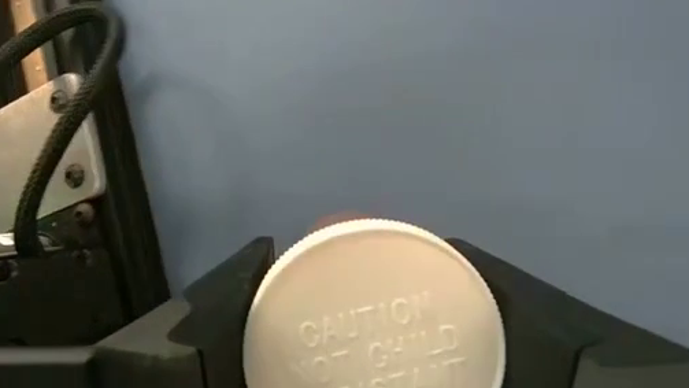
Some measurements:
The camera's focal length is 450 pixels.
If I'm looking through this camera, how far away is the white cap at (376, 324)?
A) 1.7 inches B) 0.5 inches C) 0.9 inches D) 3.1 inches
D) 3.1 inches
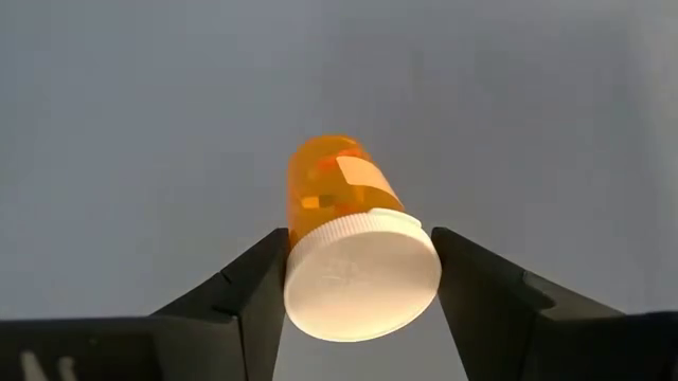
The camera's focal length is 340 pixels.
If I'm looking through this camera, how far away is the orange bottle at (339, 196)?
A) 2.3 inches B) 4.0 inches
B) 4.0 inches
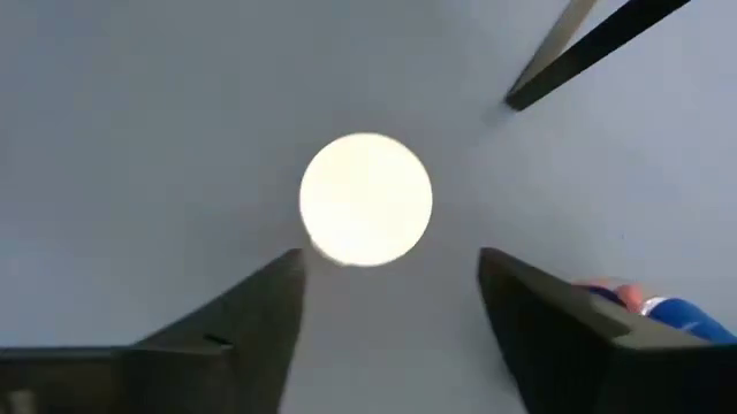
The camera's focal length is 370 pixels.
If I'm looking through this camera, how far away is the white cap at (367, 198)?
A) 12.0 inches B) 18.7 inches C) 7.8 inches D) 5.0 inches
D) 5.0 inches
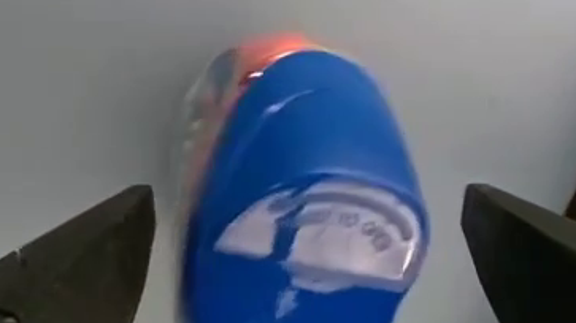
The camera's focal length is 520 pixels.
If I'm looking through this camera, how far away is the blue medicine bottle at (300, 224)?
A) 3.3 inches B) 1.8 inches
A) 3.3 inches
